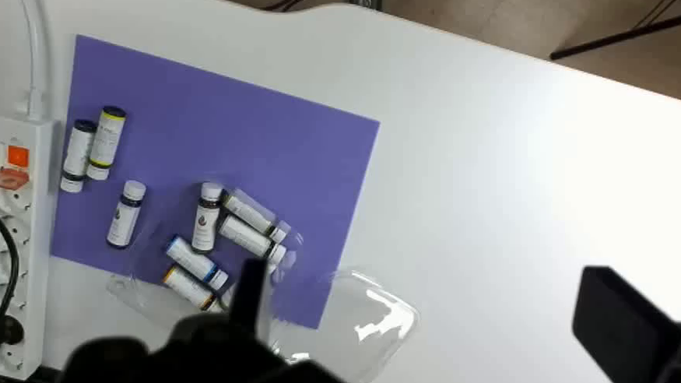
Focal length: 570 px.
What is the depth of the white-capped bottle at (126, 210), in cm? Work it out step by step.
Actual size ≈ 8.0 cm
Opposite edges: (115, 246), (136, 180)
Size in pixels = sqrt((136 - 115)^2 + (246 - 180)^2) = 69 px
Depth = focal length * actual size / size in pixels = 570 * 8.0 / 69 = 66.1 cm
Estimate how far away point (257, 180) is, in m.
0.623
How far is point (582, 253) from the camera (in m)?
0.629
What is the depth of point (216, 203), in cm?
61.3
